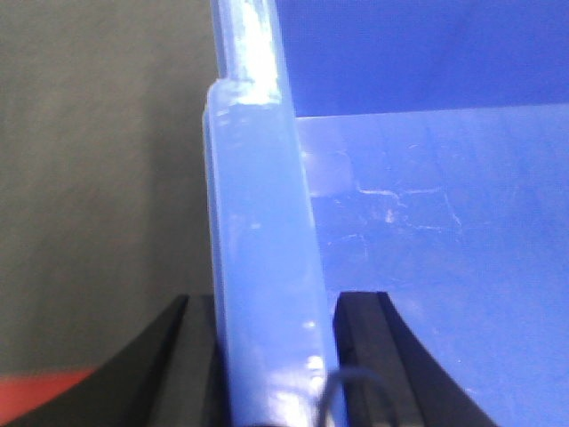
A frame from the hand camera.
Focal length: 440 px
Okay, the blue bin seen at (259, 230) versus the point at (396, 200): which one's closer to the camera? the blue bin seen at (259, 230)
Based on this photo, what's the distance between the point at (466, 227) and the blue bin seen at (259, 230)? ~22.9cm
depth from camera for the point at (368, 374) ~8.1cm
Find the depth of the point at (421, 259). ~28.1cm
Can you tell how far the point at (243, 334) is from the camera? ~9.0cm
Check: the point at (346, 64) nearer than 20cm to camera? no
